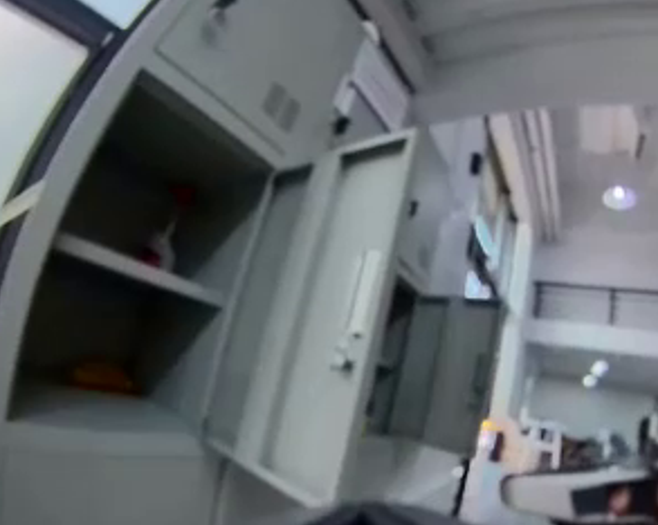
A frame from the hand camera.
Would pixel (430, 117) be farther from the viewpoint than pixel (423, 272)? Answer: Yes
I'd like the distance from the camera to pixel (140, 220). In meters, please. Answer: 0.680 m
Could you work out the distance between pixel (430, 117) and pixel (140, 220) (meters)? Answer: 1.800 m
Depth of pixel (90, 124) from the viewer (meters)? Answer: 0.331 m
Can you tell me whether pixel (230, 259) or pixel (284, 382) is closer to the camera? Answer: Pixel (284, 382)
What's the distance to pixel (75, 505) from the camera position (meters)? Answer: 0.279 m
